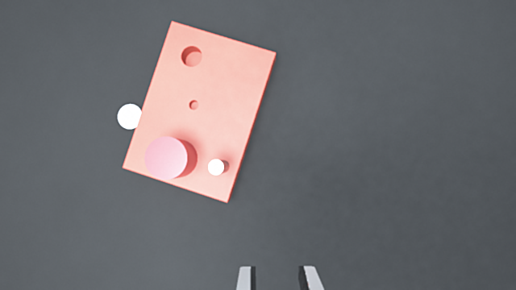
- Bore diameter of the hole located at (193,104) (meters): 0.009
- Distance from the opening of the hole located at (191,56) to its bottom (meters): 0.015
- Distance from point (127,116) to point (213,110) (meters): 0.084
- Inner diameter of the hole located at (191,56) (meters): 0.019
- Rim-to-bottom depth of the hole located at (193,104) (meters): 0.008
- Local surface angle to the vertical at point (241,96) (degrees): 90
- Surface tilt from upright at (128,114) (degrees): 90
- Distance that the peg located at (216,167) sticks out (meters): 0.035
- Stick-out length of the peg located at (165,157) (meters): 0.035
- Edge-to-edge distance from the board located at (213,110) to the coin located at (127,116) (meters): 0.004
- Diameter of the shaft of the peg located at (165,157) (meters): 0.033
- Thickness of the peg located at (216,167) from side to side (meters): 0.011
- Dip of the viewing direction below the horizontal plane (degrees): 86
